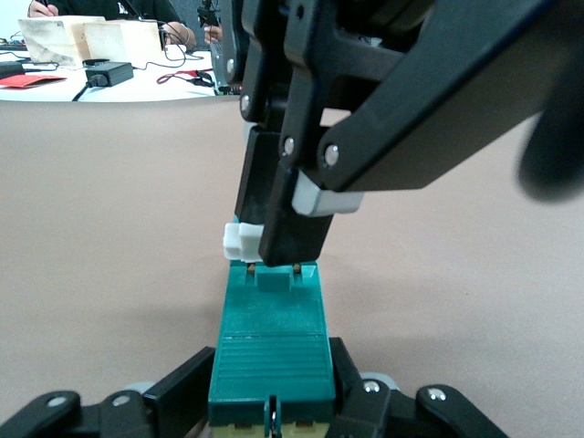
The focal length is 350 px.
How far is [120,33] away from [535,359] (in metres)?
0.99

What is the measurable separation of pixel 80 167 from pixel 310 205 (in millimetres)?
307

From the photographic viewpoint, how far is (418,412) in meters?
0.10

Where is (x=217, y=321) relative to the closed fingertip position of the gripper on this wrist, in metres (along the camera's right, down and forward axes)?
(-0.028, -0.013, 0.013)

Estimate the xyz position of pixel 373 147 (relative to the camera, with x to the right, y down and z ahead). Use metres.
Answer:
(0.019, -0.018, 0.086)

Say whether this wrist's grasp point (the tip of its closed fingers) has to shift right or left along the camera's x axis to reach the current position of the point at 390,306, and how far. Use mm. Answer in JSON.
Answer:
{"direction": "right", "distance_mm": 61}

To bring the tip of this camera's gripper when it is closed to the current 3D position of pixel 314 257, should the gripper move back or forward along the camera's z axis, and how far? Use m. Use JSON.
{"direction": "back", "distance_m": 0.025}

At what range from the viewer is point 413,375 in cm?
15.4

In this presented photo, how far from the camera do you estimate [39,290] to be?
19.4cm

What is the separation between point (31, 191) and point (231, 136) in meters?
0.20

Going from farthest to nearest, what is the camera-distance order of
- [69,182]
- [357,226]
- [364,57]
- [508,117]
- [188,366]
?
1. [69,182]
2. [357,226]
3. [188,366]
4. [364,57]
5. [508,117]

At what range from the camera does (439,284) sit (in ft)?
0.67

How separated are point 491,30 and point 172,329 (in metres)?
0.17

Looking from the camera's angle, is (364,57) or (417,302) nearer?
(364,57)

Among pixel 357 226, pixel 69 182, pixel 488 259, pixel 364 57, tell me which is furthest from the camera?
pixel 69 182

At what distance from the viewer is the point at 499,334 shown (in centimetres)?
17.4

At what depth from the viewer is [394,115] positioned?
81 mm

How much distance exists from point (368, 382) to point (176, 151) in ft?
1.06

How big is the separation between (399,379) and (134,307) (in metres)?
0.14

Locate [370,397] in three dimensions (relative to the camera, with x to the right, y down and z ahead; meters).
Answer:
(0.023, 0.053, 0.108)

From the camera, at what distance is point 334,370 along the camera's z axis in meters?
0.13

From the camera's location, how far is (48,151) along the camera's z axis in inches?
14.37

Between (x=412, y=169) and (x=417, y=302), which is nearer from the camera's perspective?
(x=412, y=169)

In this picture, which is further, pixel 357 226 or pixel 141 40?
pixel 141 40

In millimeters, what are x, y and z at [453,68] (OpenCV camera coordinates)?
(31, -30, 69)

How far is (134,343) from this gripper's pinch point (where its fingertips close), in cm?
6.5

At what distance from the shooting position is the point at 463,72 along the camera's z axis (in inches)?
2.64
